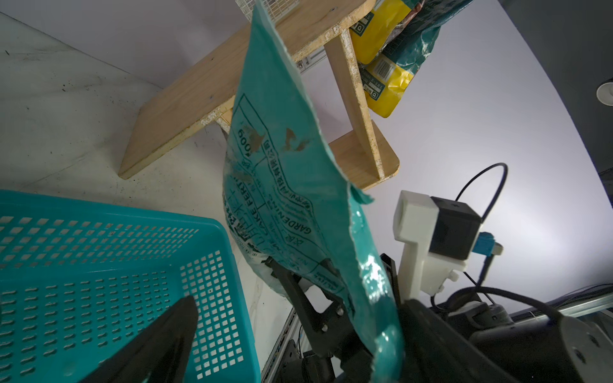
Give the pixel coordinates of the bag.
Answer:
(275,159)

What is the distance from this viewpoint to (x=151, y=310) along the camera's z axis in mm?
327

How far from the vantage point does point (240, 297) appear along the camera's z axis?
367mm

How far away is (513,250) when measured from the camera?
0.64 meters

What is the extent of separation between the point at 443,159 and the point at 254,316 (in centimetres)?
69.4

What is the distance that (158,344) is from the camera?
0.231ft

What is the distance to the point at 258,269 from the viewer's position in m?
0.19

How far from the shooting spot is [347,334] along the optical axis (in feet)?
0.56

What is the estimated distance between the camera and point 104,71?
1.424ft

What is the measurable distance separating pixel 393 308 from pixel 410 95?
75.6 cm

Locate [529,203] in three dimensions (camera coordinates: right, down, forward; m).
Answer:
(0.660, 0.041, 0.622)

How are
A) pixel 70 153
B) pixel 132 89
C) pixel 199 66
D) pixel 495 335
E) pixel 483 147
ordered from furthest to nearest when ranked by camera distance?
pixel 483 147
pixel 132 89
pixel 199 66
pixel 70 153
pixel 495 335

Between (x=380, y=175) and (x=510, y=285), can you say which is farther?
(x=510, y=285)

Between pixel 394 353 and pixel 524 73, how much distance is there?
873 millimetres

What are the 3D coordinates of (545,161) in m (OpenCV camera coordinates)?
(0.688, -0.073, 0.606)

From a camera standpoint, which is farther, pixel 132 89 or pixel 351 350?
pixel 132 89

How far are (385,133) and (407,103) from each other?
0.353 ft

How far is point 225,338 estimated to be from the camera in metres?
0.35
